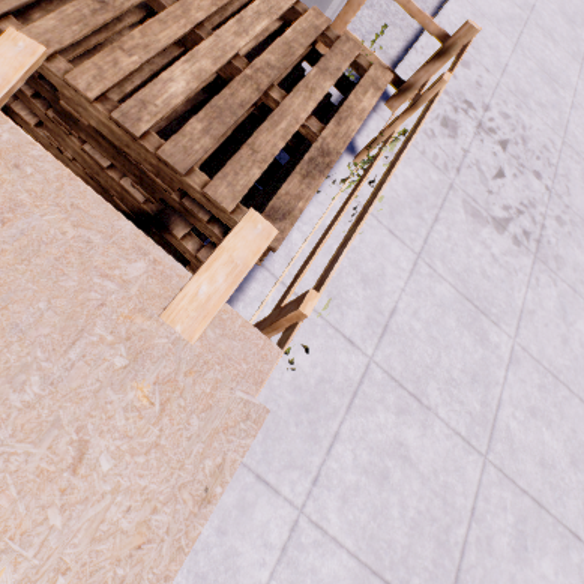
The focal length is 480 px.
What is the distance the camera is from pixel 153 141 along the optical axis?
7.58 ft

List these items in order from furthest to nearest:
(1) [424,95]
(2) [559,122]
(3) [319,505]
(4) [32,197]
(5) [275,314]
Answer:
(2) [559,122] → (1) [424,95] → (3) [319,505] → (5) [275,314] → (4) [32,197]

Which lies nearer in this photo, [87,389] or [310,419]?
[87,389]

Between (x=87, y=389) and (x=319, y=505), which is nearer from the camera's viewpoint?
(x=87, y=389)

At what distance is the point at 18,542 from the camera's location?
45.5 inches

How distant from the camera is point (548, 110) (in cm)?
710

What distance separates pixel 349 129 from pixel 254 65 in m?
0.72

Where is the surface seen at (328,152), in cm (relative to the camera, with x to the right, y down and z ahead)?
(21, -86, 285)

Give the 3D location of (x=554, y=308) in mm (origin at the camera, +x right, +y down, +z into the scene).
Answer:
(2757, 131, 5420)

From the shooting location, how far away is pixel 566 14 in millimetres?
8951

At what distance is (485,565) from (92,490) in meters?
3.54

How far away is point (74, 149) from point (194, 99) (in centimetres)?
87

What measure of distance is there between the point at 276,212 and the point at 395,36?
4.90m

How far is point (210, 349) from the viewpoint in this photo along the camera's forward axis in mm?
1609

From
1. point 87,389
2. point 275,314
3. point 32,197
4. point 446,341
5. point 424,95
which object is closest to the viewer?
point 87,389

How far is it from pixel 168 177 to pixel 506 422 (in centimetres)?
365

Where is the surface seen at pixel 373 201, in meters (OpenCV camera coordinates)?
(0.48, -0.56, 2.93)

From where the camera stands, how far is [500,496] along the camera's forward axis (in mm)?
4176

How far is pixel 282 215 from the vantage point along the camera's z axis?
2.52m

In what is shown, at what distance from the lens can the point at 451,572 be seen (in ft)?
12.2

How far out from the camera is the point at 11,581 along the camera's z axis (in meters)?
1.13

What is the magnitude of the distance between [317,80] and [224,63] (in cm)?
65
